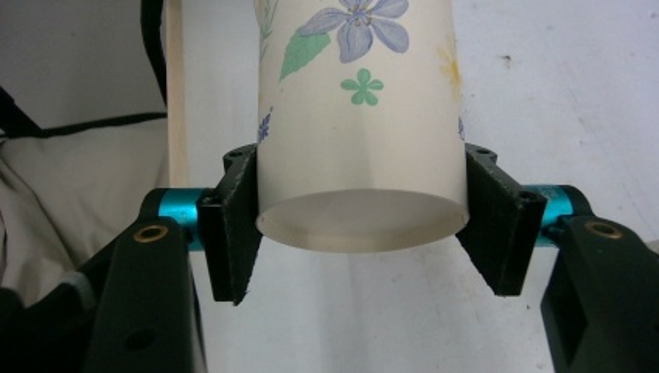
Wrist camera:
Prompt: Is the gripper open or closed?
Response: It is partly open, with its jaws closed against the sides of an object.

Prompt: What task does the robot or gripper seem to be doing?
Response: It seems to be gripping a flower-patterned cup to pick it up or move it.

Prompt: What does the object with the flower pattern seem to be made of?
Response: Paper or thin card

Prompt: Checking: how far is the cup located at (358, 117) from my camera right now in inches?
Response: ~3.0 inches

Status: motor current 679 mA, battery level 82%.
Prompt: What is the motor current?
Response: 679 mA

